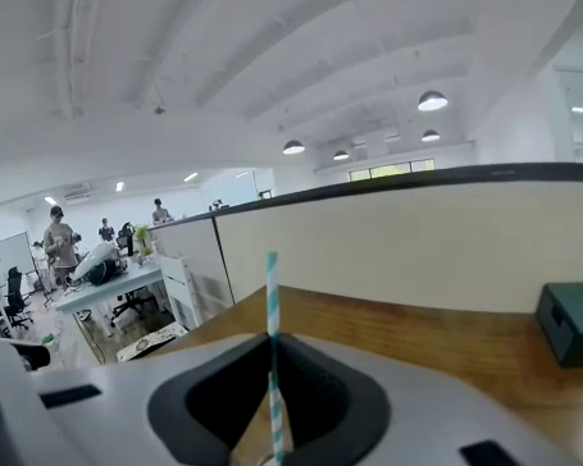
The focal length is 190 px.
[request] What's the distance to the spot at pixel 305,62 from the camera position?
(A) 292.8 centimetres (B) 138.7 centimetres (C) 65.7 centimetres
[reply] A
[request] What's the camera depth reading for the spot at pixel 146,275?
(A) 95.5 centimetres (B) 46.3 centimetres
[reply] A
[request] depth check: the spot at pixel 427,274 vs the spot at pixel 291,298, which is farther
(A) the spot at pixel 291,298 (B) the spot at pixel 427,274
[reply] A
